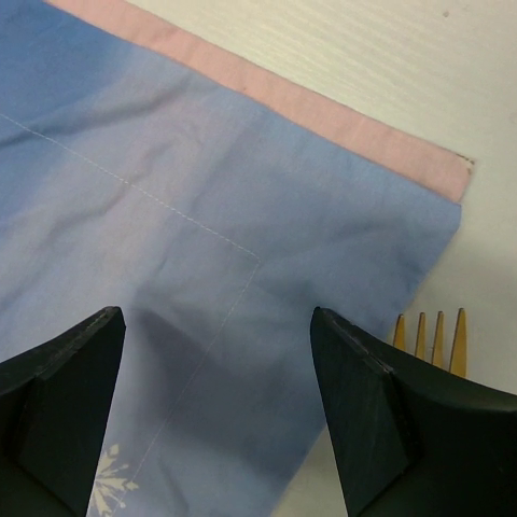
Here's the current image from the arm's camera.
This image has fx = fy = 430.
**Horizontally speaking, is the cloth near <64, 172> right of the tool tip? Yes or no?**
no

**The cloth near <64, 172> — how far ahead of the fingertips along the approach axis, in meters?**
0.053

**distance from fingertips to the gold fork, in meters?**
0.082

